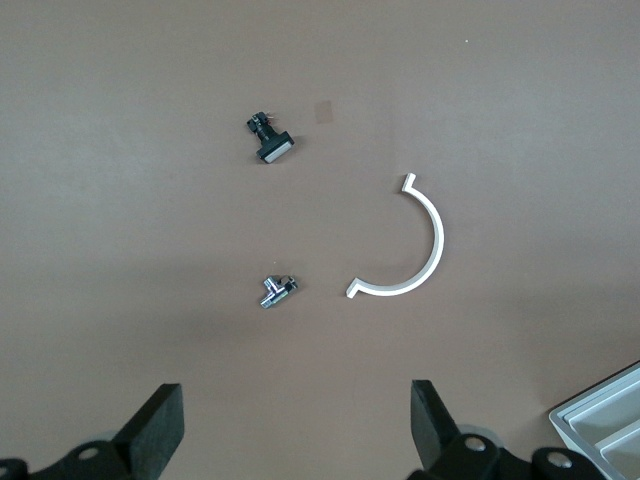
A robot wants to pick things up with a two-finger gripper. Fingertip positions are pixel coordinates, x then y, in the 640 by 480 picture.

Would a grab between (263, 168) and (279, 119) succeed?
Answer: Yes

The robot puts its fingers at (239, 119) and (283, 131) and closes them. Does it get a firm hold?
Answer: No

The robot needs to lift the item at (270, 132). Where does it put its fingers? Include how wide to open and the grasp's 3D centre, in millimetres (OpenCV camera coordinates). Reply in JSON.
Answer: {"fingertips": [[248, 161], [296, 124]], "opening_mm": 84, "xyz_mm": [-70, -140, 536]}

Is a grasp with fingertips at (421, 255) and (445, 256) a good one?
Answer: Yes

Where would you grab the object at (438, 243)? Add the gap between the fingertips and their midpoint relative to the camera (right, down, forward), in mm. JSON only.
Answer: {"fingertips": [[421, 257], [441, 267]], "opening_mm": 31, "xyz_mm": [155, 26, 556]}

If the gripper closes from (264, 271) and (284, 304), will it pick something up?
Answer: Yes

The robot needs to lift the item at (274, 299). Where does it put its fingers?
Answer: [[261, 272], [287, 303]]

